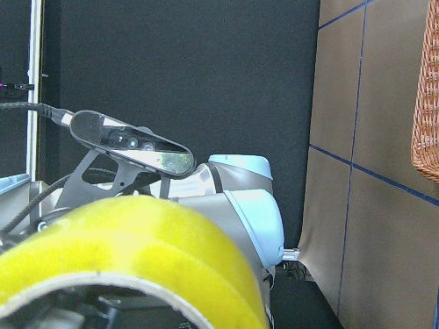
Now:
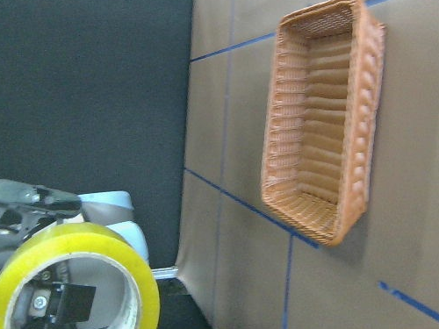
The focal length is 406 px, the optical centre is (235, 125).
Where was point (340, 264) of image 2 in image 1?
out of view
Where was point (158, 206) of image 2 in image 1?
[281, 184]
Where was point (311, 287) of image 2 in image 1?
out of view
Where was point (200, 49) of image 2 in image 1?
[330, 13]
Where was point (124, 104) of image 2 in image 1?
[248, 76]
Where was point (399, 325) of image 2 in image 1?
out of view
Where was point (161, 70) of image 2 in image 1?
[286, 40]
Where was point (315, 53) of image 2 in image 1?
out of view
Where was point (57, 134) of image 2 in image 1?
[184, 106]
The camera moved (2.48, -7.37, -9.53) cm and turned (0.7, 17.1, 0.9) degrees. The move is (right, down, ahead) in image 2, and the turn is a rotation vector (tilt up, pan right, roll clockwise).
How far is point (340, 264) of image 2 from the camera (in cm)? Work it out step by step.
Match in image 1: out of view, so can't triangulate
Depth by eye ~ 64.8 cm
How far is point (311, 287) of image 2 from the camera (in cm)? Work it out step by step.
Match in image 1: out of view, so can't triangulate
Depth by eye ~ 72.0 cm
